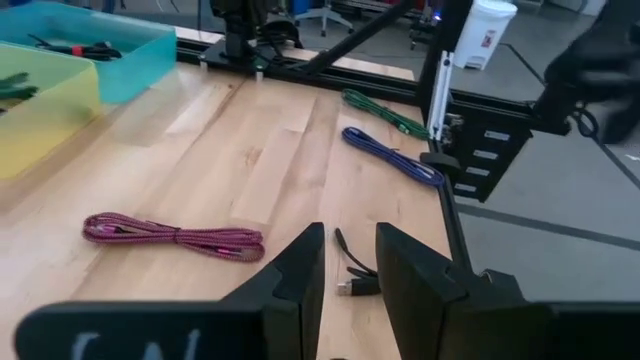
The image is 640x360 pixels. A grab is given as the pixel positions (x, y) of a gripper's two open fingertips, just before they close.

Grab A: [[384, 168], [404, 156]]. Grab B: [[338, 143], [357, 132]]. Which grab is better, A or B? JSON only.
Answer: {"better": "A", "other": "off_balance"}

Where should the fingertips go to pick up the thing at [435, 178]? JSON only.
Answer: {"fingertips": [[390, 175], [417, 158]]}

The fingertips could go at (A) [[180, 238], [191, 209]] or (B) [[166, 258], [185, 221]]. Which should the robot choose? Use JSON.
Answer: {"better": "B", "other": "finger_hits_object"}

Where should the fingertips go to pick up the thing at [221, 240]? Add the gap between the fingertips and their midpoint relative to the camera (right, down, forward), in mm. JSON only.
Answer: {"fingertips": [[170, 256], [183, 223]], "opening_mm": 40, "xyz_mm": [-140, 54, 312]}

